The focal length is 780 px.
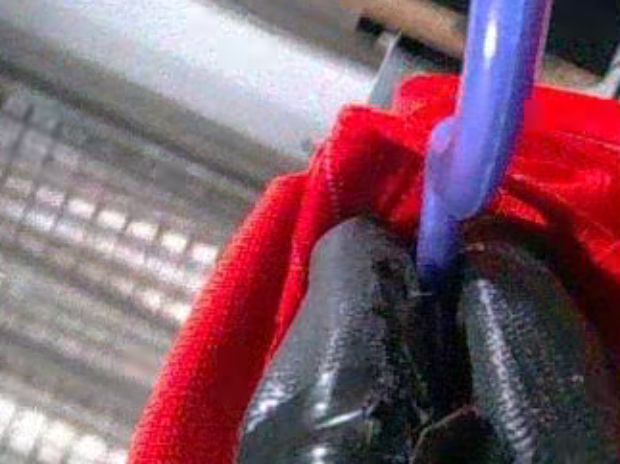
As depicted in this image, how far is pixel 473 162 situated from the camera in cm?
6.2

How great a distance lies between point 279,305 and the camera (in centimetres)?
10.1

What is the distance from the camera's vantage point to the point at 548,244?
0.09 m

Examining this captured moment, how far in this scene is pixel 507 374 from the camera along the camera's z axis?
0.208 ft

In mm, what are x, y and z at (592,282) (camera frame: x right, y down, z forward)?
(34, 6, 91)

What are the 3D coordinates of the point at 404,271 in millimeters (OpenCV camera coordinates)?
(9, 4, 76)

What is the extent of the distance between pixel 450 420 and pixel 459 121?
24mm

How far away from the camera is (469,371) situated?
72mm

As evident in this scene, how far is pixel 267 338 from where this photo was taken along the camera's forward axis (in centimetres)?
10.0

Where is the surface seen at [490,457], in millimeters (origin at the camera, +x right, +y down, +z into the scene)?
(14, 18, 60)

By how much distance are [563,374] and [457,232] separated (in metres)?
0.02

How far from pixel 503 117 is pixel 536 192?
0.04m

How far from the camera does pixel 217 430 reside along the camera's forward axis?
9.4 centimetres

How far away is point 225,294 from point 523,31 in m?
0.06

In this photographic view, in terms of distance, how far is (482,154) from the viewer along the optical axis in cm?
6.2

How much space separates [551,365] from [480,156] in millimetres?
18

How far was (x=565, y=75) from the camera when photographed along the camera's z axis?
0.78m
